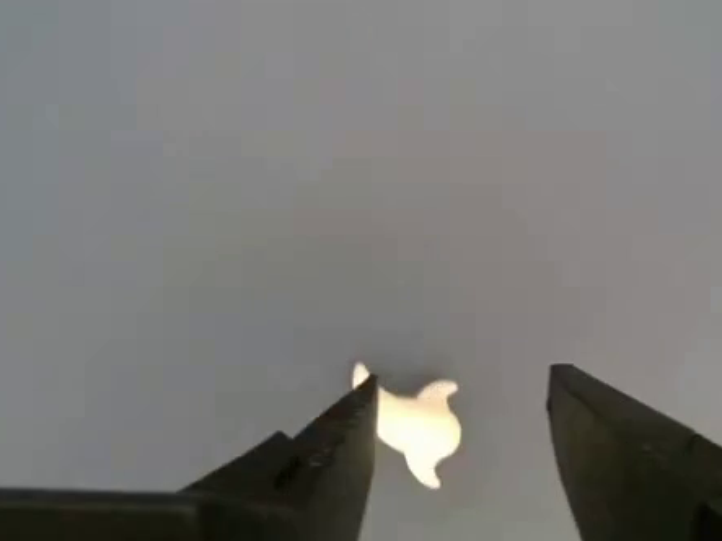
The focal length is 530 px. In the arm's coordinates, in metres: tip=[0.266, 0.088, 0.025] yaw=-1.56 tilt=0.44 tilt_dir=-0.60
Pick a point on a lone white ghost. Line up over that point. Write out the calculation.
Lone white ghost: pixel (419, 427)
Going straight down, the gripper lands at: (403, 368)
Error right in the picture ≈ 0.003 m
Error up in the picture ≈ -0.016 m
Picture right, in the arm's axes = (cos(yaw), sin(yaw)) = (cos(-1.56), sin(-1.56)) = (0.011, -1.000)
Picture up, in the arm's axes = (-sin(yaw), cos(yaw)) = (1.000, 0.011)
Move = error right × picture right + error up × picture up = 0.003 × (0.011, -1.000) + (-0.016) × (1.000, 0.011) = (-0.016, -0.003) m
Target = tip + move = (0.266, 0.088) + (-0.016, -0.003) = (0.250, 0.085) m
Distance to move = √((-0.016)² + (-0.003)²) = 0.016 m
Lined up before the move (within 0.02 m)? 0.016 < 0.02, so yes
